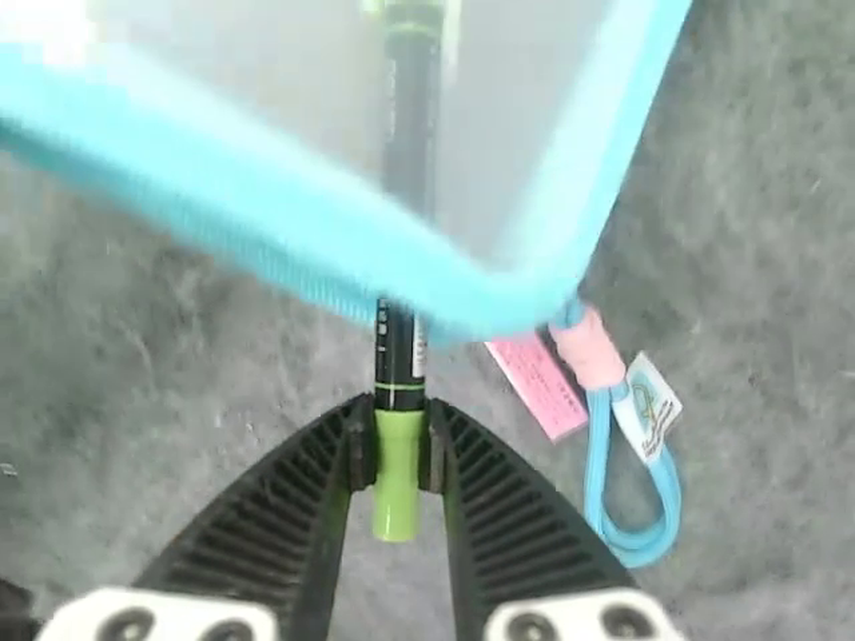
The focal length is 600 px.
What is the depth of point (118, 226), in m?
0.201
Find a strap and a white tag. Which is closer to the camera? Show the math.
Strap: pixel (583, 341), depth ≈ 19.7 cm
White tag: pixel (651, 407), depth ≈ 21.8 cm
Comparison: 19.7 < 21.8
Answer: strap
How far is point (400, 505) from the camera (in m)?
0.131
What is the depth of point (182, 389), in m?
0.217
